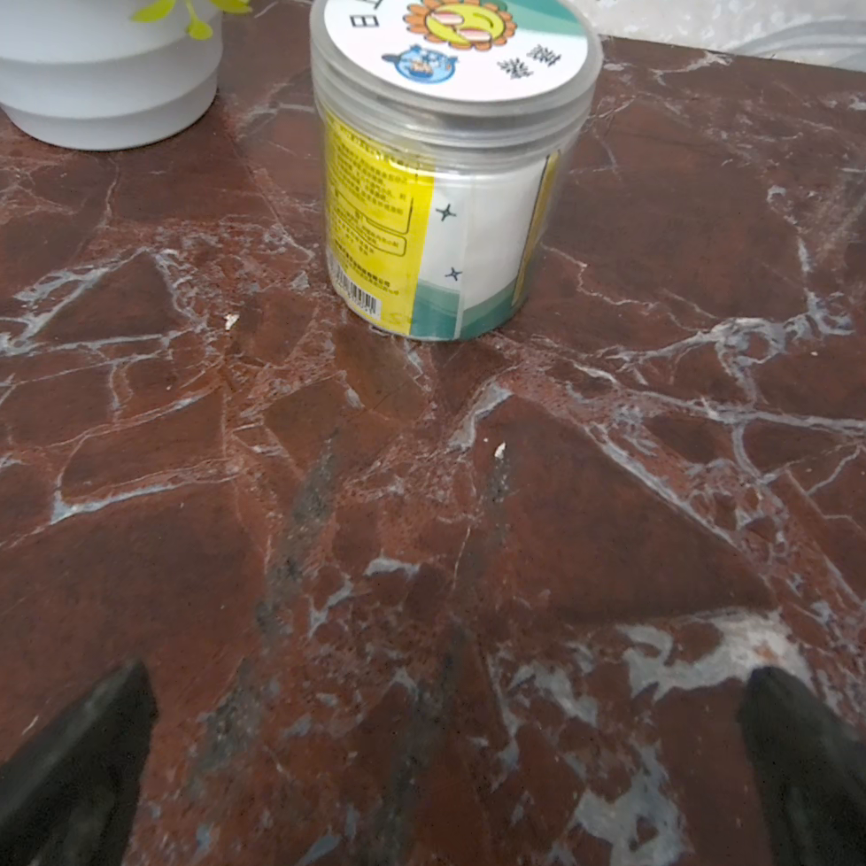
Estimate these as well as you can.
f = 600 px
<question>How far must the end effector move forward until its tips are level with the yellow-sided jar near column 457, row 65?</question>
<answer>That'd be 11.1 centimeters.</answer>
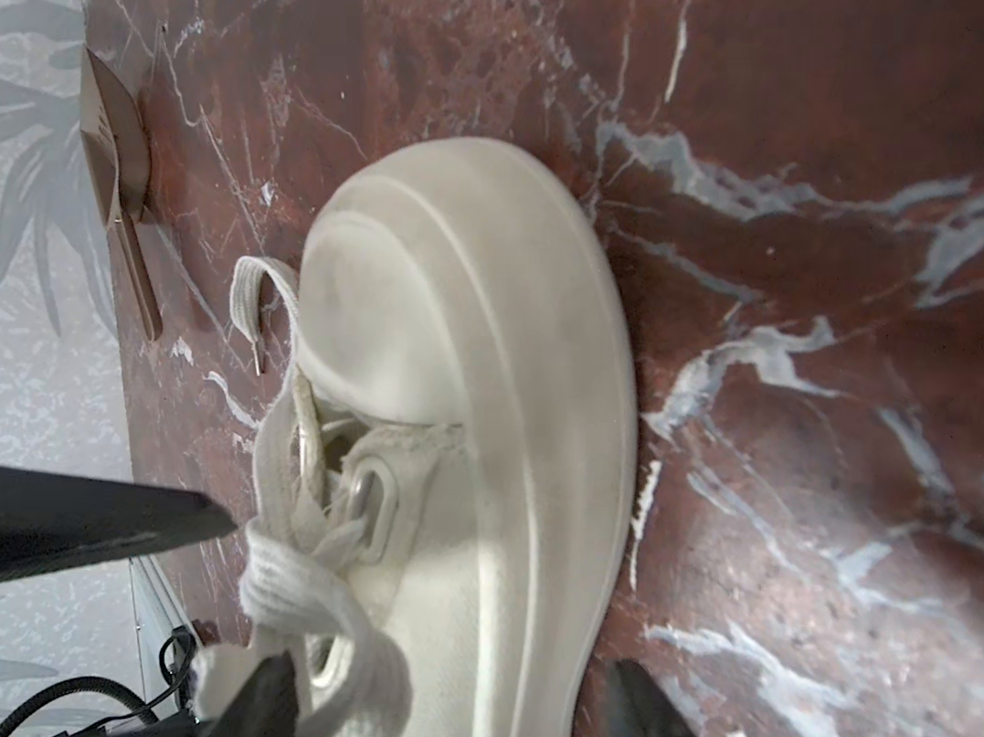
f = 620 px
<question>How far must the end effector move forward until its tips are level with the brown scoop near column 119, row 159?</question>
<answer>That'd be 35.3 centimeters.</answer>
